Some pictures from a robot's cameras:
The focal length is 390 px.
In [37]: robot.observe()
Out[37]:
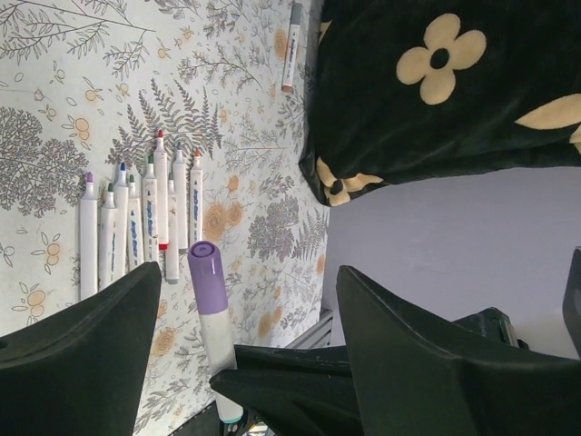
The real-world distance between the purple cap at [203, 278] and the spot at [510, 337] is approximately 130 millimeters.
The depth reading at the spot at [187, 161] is 393 millimeters.
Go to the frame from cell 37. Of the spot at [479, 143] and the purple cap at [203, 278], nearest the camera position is the purple cap at [203, 278].
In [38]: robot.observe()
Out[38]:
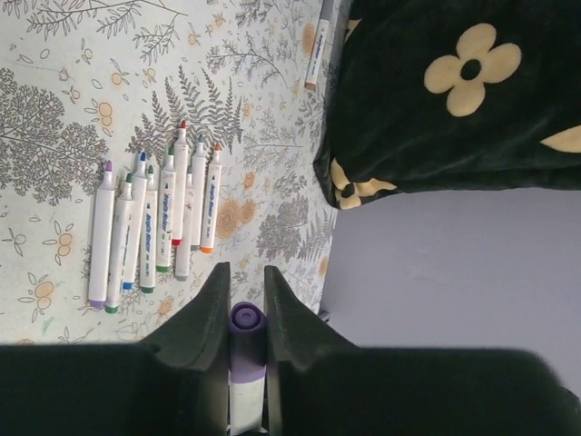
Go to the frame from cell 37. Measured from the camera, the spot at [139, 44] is 320 millimeters away.
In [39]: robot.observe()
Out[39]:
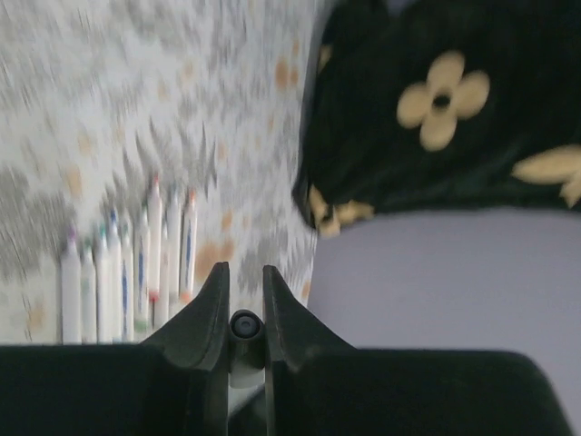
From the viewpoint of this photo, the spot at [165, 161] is 338 millimeters away.
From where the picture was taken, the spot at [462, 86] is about 508 millimeters away.
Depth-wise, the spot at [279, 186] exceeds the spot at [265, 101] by 82 millimeters.
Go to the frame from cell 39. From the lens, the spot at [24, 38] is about 211 millimeters away.
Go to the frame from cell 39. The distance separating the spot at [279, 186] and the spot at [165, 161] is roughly 246 millimeters.
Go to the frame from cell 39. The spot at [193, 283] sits 408 millimeters from the camera.
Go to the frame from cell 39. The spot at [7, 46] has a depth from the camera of 203 millimeters.
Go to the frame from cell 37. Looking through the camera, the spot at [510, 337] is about 170 millimeters away.
